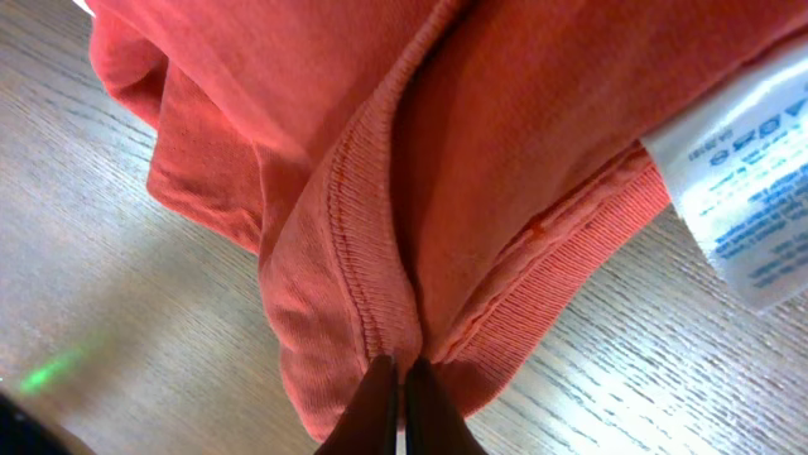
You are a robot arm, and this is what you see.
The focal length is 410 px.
Estimate the straight-line distance from the gripper tips to the red cloth seen at (397, 137). Answer in cm. Just the number.

5.6

